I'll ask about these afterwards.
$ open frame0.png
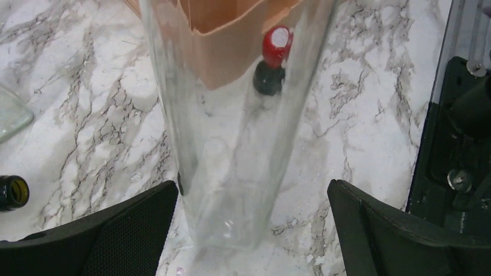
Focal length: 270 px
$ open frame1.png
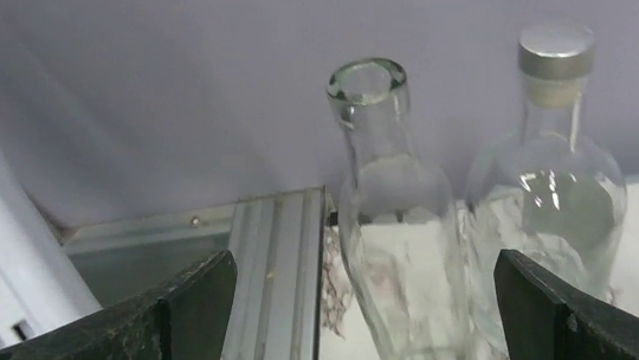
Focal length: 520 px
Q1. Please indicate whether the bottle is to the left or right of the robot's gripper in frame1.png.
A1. Right

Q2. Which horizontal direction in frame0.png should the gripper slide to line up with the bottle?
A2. Left

